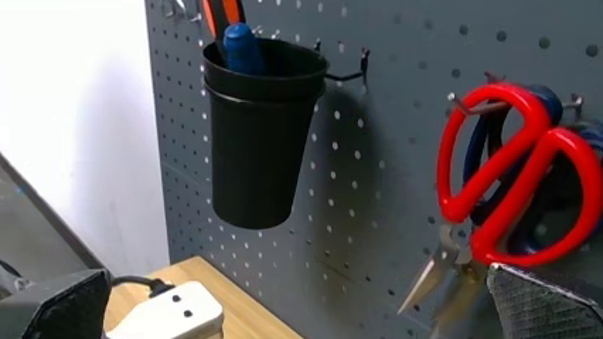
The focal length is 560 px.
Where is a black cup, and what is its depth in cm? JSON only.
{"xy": [262, 114], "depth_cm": 35.0}
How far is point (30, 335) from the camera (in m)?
0.073
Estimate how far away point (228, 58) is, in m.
0.339
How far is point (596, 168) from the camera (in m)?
0.241
